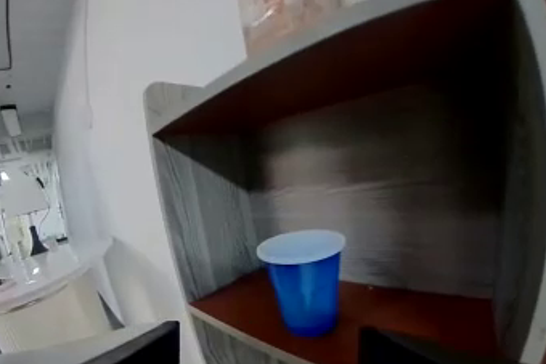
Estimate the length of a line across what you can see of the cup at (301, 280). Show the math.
True size ~ 9.5 cm
Endpoints: (301, 231), (301, 335)
Size in the image = 335 - 231 = 104 px
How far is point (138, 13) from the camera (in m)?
0.488
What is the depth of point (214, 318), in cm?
24.6
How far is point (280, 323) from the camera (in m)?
0.221
